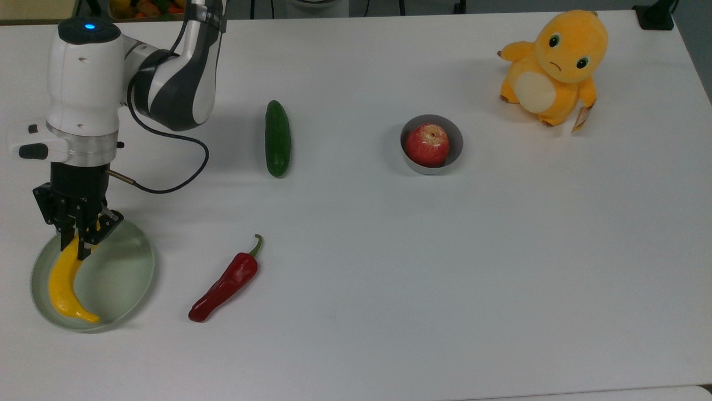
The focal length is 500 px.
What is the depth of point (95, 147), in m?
0.65
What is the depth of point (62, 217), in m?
0.73
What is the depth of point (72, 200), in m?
0.72
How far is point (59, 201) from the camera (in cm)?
71.5
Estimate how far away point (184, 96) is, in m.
0.67
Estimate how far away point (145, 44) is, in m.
0.70
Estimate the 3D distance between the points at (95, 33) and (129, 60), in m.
0.08
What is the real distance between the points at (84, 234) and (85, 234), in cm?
0.3
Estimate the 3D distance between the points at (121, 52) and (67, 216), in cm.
27.8
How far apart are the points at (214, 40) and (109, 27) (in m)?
0.13
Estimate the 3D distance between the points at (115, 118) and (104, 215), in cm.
15.2
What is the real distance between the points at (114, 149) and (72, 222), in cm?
16.6
